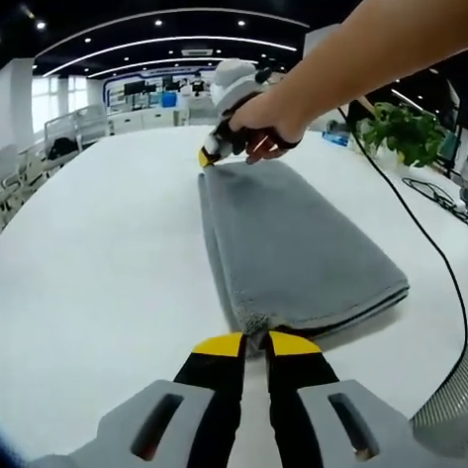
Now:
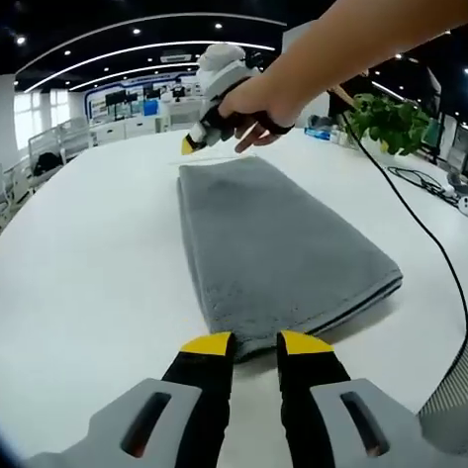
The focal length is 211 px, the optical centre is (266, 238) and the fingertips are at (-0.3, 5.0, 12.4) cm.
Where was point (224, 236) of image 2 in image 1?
[245, 235]
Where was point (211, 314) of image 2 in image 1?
[237, 309]
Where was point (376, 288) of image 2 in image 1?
[383, 296]
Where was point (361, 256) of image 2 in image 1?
[371, 265]
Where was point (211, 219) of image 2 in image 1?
[234, 219]
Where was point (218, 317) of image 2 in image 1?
[242, 312]
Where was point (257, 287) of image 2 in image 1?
[275, 287]
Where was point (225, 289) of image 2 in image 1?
[246, 287]
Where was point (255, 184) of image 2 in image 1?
[276, 187]
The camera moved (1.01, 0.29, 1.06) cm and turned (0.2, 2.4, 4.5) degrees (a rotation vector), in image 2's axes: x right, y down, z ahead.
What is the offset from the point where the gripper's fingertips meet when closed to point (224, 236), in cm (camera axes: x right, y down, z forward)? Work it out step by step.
Match in image 1: (245, 235)
Lens distortion: small
Without the rotation = (245, 235) rotated by (-0.2, -2.4, -4.5) degrees = (236, 238)
Parallax in x = 236 - 224 = 12 px
Pixels from centre = 236 - 266 = -30 px
Depth = (focal length * move right - pixels from centre * move ahead) / parallax = (211 * 1.01 - (-30) * 1.06) / 12 = (213.11 - (-31.8)) / 12 = 244.91 / 12 = 20.4 cm
Right of the camera = (x - centre x) * depth / focal length = (224 - 266) * 20.4 / 211 = -4.1 cm
Down from the camera = (y - centre y) * depth / focal length = (236 - 238) * 20.4 / 211 = -0.2 cm
From the fingertips = (right, down, depth) - fingertips = (-4.1, -0.2, 20.4) - (-0.3, 5.0, 12.4) = (-3.8, -5.2, 8.0) cm
Between the fingers? no
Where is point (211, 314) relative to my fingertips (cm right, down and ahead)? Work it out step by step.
Match in image 1: (237, 309)
Lens distortion: too large to triangulate
Estimated depth ≈ 13.8 cm
Right of the camera ≈ -3.9 cm
Down from the camera ≈ 5.3 cm
From the fingertips = (right, down, depth) - fingertips = (-3.9, 5.3, 13.8) - (-0.3, 5.0, 12.4) = (-3.6, 0.3, 1.4) cm
Between the fingers? maybe
